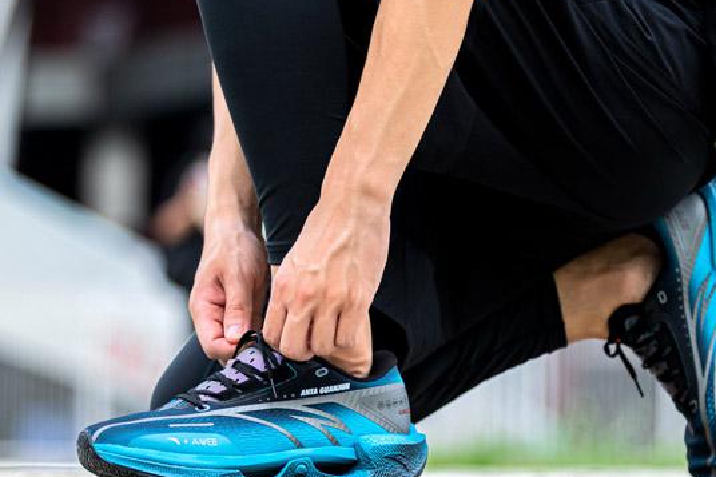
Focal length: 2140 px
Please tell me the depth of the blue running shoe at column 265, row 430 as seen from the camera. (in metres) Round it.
1.82 m
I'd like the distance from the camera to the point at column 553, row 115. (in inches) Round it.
78 in
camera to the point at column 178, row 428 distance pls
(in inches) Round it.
71 in
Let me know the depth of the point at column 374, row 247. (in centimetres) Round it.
180 cm
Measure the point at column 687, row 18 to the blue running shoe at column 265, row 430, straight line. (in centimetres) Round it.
57 cm
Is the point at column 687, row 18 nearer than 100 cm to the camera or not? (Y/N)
N
